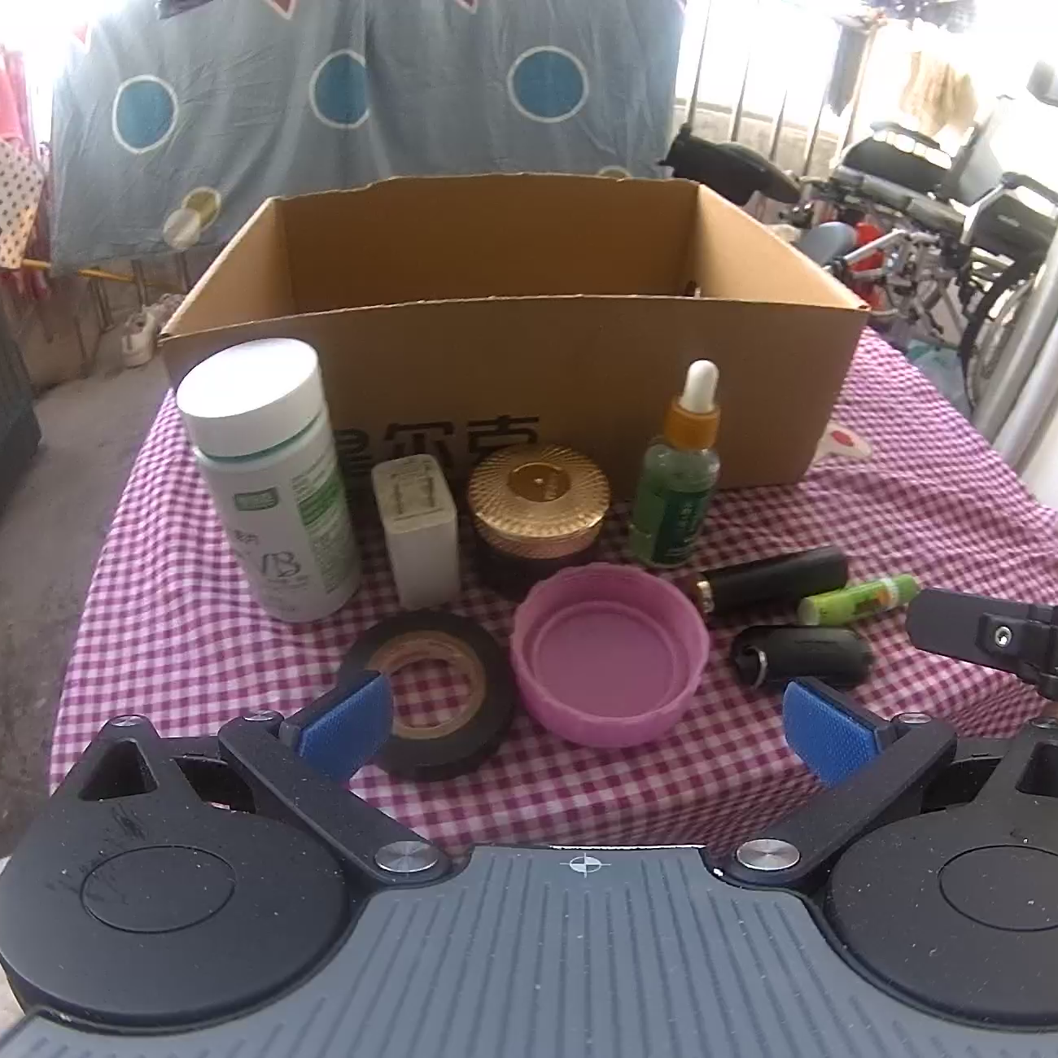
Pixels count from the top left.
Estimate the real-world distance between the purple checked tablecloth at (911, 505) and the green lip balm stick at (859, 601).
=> 11.1 centimetres.
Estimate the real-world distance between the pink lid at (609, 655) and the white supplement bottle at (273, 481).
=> 13.7 centimetres.
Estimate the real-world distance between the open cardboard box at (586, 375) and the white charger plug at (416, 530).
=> 9.0 centimetres.
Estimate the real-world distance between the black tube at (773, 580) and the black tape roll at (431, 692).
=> 14.4 centimetres.
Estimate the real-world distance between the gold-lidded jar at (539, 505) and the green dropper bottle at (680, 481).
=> 5.5 centimetres.
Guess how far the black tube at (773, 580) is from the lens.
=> 24.7 centimetres.
